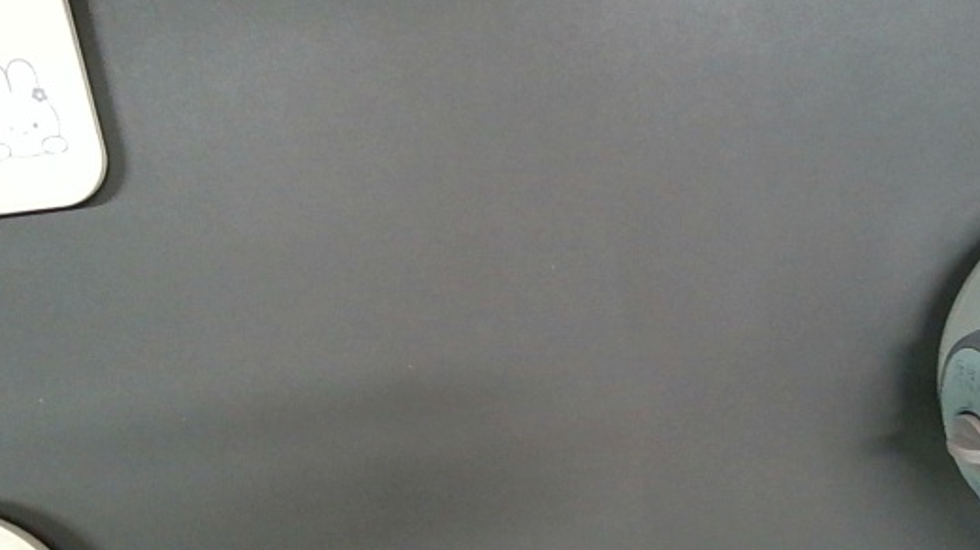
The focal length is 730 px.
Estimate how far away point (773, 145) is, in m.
0.482
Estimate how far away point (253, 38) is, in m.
0.477
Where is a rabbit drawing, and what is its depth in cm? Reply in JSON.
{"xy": [21, 125], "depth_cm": 49.3}
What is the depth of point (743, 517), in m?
0.545
